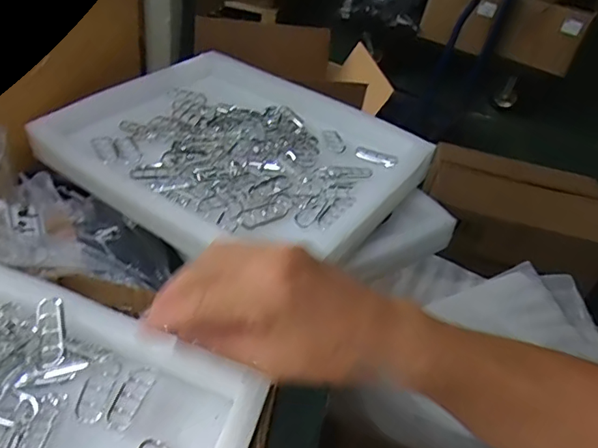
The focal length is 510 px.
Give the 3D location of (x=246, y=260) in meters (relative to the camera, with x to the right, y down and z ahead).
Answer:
(-0.030, 0.021, 0.298)

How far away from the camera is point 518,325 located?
89.3 cm

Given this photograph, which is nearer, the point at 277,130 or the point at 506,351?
the point at 506,351

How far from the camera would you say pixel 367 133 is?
24.03 inches

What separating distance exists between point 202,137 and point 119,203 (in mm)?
124

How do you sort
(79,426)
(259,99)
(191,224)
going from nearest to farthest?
(79,426) < (191,224) < (259,99)

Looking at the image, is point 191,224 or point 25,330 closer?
point 25,330

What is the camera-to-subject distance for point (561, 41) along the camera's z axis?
249.4 cm

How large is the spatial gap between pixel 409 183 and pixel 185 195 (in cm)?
24.8

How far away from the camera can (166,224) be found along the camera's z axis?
18.43 inches

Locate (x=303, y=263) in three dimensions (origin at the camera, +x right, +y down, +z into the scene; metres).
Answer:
(0.003, 0.022, 0.290)

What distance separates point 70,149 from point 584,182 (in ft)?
5.111

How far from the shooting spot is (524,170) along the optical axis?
162.7cm

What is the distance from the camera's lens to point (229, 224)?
0.484m

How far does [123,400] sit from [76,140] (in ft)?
0.967

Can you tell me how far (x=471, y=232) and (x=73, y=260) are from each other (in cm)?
127.3

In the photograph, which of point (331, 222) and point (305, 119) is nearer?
point (331, 222)

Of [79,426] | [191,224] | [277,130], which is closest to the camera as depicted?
[79,426]

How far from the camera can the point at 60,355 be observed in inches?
14.60

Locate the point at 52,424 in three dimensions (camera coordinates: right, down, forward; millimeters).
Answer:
(-163, 133, 339)

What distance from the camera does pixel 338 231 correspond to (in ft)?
1.628

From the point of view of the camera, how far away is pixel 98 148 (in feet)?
1.794

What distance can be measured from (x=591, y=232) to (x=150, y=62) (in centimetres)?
129.4
